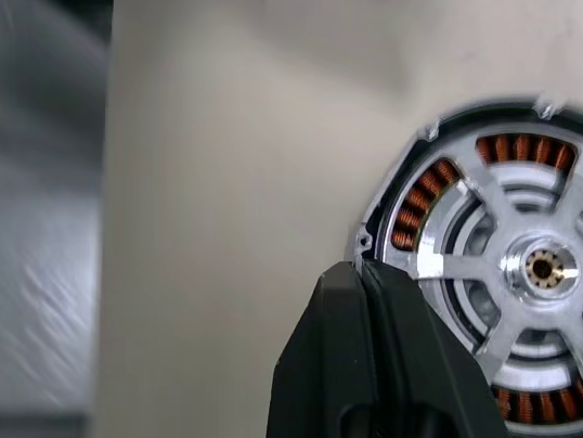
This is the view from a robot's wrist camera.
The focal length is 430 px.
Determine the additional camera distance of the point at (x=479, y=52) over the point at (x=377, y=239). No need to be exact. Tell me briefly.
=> Approximately 31 mm.
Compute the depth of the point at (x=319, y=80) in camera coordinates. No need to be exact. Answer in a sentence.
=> The depth is 142 mm.
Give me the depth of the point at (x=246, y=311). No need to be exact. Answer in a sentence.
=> The camera is 125 mm from the point at (x=246, y=311).
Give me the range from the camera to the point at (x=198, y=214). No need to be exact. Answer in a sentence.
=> It's 132 mm away.
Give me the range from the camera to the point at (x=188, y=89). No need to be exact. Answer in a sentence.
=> It's roughly 139 mm from the lens.
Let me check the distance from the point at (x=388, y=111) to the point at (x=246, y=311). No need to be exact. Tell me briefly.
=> Approximately 79 mm.
